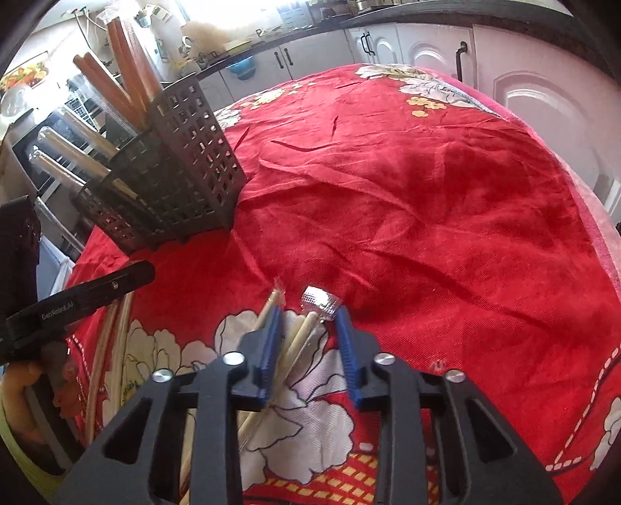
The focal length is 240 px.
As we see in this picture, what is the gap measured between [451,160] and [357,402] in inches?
6.16

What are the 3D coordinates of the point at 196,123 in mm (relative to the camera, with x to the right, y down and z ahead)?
(-84, -99, 144)

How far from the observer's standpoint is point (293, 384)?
100 mm

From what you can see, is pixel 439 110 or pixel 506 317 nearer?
pixel 506 317

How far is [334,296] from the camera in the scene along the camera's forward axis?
11.9cm

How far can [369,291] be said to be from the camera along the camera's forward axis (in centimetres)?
11.5

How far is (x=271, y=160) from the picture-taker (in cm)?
21.0

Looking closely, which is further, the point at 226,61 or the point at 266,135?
the point at 226,61

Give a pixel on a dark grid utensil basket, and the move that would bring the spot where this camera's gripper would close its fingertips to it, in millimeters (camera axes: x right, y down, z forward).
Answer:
(186, 163), offset (-82, -97, 6)

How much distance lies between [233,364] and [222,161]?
0.165 metres

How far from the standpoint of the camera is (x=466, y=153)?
0.132 m

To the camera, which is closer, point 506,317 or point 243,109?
point 506,317

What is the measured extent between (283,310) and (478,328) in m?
0.100

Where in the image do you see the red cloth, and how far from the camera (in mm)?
(427, 194), 133 mm

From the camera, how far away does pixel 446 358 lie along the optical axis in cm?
8.3

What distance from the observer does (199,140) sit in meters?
0.149

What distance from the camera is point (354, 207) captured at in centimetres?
14.3

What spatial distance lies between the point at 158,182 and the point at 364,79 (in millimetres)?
356

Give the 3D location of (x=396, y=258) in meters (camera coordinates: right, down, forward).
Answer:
(0.046, 0.002, 0.119)
